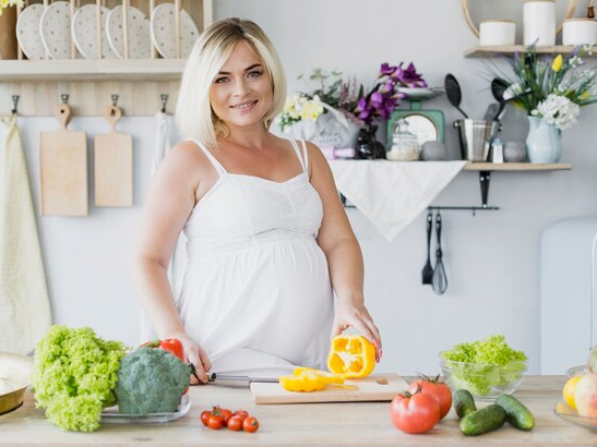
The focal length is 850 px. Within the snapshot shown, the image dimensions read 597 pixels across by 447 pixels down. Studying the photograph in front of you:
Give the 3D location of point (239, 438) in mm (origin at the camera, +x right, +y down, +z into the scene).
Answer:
(-92, 335, 1317)

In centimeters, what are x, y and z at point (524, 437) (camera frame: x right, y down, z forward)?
(35, 34, 134)

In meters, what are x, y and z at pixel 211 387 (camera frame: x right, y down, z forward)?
(-0.17, 0.32, 1.65)

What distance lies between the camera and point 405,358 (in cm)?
340

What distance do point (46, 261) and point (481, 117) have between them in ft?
5.93

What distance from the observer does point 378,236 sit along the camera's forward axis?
336cm

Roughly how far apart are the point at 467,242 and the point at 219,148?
5.42ft

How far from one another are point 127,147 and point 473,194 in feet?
4.51

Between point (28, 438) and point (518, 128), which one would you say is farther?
point (518, 128)

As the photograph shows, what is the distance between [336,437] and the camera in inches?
51.9

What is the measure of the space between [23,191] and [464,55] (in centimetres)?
179

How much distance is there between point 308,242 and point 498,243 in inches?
62.4

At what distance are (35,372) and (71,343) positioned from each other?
0.07 m

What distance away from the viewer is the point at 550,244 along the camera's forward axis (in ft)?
10.8

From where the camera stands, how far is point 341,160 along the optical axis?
315 centimetres

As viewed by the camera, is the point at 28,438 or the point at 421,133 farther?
the point at 421,133

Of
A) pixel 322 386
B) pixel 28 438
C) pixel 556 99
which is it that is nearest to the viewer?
pixel 28 438

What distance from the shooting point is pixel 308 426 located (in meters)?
1.38

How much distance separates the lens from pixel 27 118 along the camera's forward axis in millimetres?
3305

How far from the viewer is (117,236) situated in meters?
3.34

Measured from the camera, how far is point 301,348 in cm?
200

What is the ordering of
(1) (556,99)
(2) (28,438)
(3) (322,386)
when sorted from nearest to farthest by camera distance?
1. (2) (28,438)
2. (3) (322,386)
3. (1) (556,99)

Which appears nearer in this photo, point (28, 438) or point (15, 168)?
point (28, 438)
